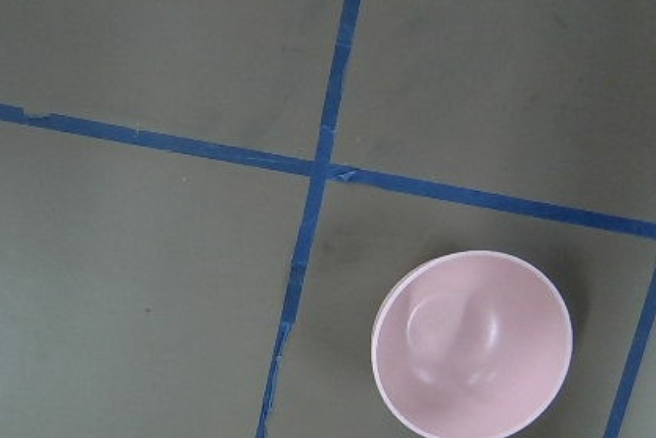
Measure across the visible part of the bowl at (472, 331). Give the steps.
Real span ≈ 11.7 cm
Opposite edges: (372, 348), (571, 348)
Apparent span = 571 - 372 = 199 px
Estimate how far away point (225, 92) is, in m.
0.452
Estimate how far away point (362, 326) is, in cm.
48.6
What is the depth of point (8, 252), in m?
0.471
